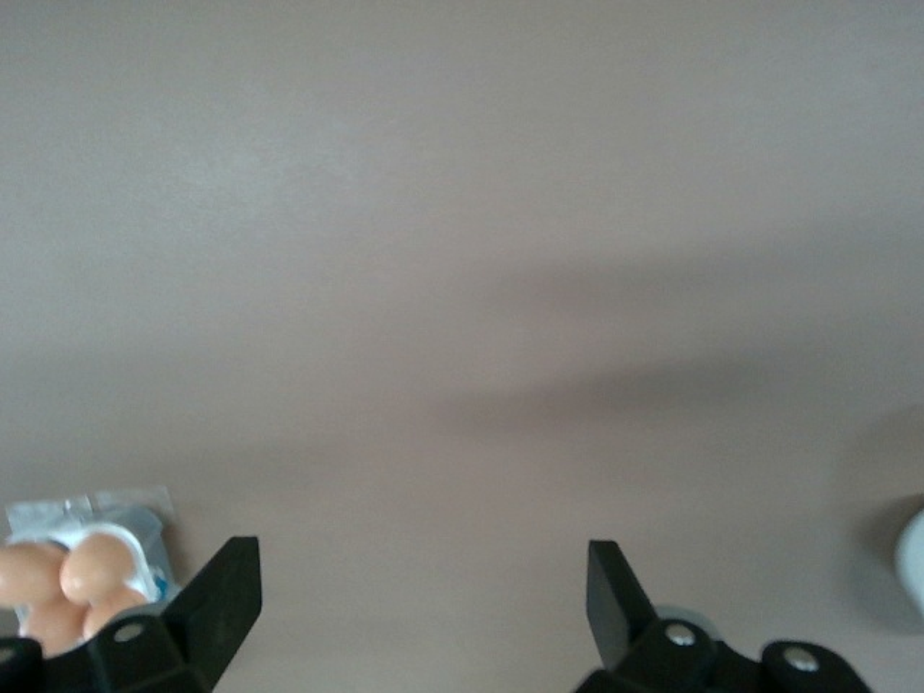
Tell me how to nudge the arm so it's aiming right at the orange-brown egg at (97, 566). -> Left by 23.9 cm and down by 11.3 cm
Determine if the end effector, advanced 32 cm along its pointing direction, would still be short of the orange-brown egg at (97, 566). (yes/no) -> No
